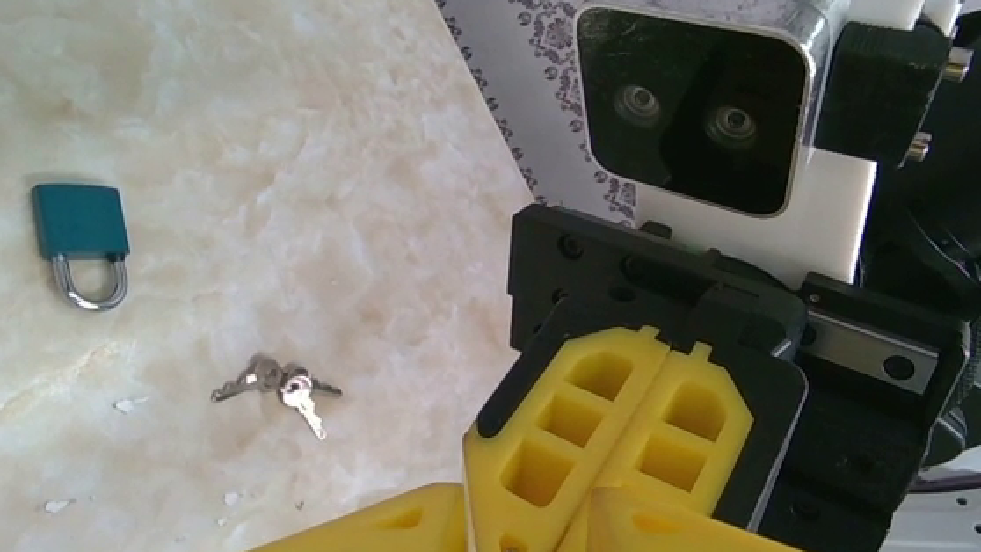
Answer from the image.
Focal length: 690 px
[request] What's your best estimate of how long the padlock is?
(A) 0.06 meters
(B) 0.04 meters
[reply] (A)
